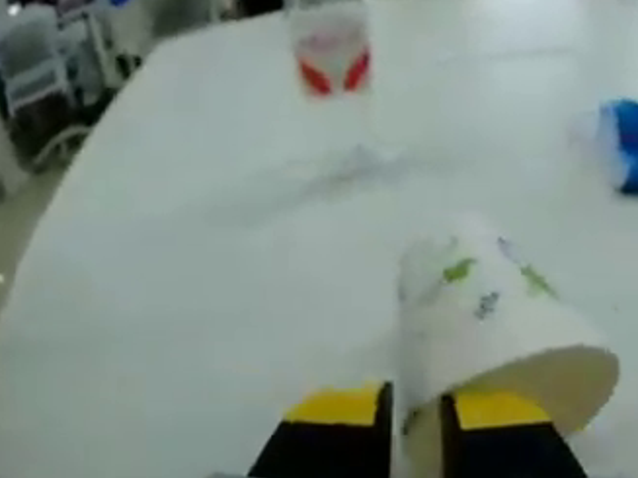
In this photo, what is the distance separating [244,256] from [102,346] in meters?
0.102

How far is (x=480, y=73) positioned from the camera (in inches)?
16.29

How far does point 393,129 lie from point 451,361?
0.267m

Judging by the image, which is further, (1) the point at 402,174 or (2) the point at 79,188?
(2) the point at 79,188

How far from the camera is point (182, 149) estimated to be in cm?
37.7

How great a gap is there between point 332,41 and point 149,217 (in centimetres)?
18.2

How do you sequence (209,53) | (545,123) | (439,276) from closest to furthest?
(439,276), (545,123), (209,53)

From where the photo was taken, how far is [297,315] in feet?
0.669

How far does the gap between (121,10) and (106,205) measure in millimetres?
2448

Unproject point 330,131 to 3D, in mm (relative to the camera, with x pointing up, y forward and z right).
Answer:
(72, 274, 7)

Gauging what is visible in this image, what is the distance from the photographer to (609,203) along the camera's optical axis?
0.715 ft

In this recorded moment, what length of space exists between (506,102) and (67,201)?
43.3 centimetres

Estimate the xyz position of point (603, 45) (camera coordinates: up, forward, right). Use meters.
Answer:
(0.299, 0.475, 0.426)

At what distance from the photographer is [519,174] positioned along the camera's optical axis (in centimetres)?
25.8

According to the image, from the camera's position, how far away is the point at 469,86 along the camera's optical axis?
0.389 m

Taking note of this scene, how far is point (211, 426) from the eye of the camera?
0.163m

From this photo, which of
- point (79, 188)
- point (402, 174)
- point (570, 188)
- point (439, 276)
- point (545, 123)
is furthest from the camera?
point (79, 188)

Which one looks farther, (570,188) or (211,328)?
(570,188)

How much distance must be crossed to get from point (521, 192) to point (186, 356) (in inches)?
8.76

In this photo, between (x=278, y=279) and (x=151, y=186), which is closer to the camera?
(x=278, y=279)

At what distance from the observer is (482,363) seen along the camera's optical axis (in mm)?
92

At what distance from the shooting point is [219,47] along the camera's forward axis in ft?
2.342

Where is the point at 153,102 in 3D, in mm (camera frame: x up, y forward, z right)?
(178, 518, -236)
